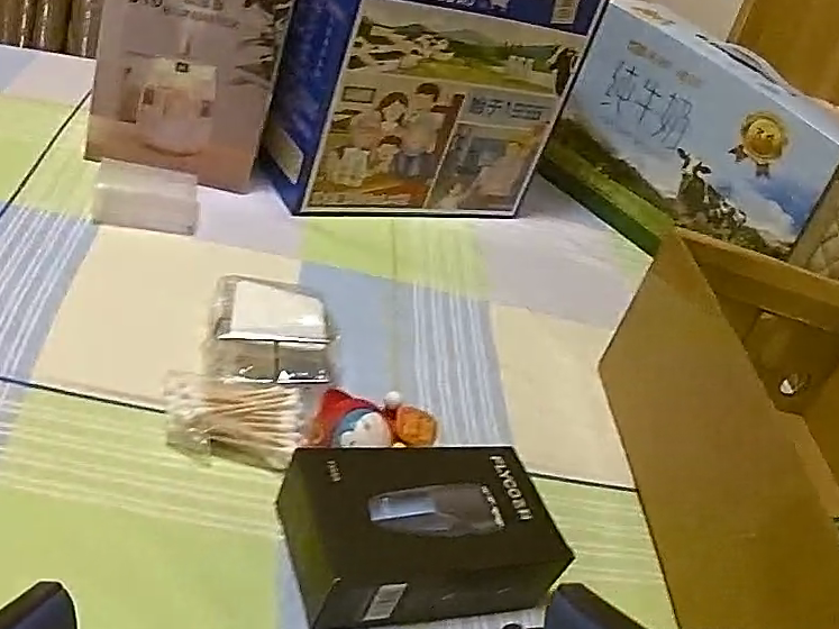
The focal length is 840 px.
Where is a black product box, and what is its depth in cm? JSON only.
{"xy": [425, 534], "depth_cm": 37.7}
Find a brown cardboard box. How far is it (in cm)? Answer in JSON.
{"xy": [724, 443], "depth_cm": 41.1}
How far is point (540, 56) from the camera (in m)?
0.601
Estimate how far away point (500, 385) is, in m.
0.543
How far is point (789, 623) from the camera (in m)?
0.331
